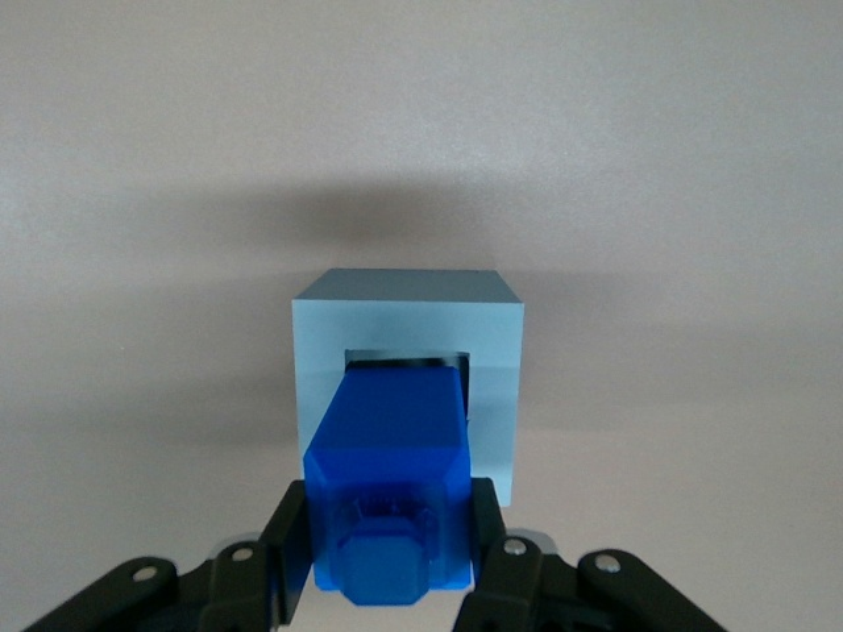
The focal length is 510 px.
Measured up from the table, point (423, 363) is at 7.6 cm.
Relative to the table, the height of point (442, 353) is 7.7 cm.
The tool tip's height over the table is 13.7 cm.
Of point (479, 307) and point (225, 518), point (479, 307) is higher.
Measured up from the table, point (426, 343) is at 7.8 cm.
